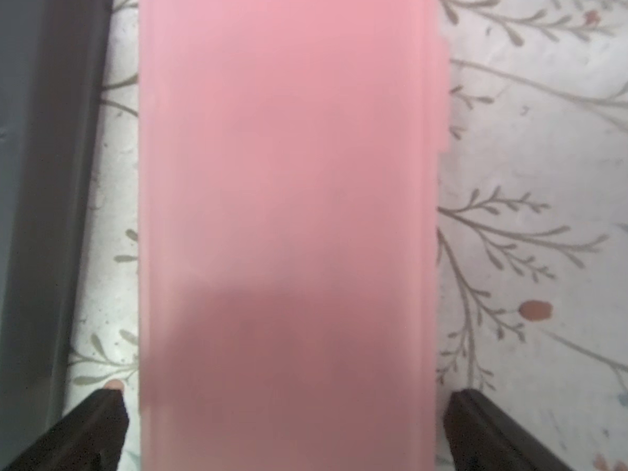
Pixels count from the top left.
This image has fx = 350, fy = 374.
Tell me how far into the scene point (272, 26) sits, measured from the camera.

about 10.0 centimetres

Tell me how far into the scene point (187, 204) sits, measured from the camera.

about 10.4 centimetres

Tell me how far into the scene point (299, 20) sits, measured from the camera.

about 10.0 centimetres

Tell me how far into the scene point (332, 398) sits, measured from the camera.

about 10.5 centimetres

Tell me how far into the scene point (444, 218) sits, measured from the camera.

about 10.3 centimetres

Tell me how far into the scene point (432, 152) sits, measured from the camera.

about 10.1 centimetres

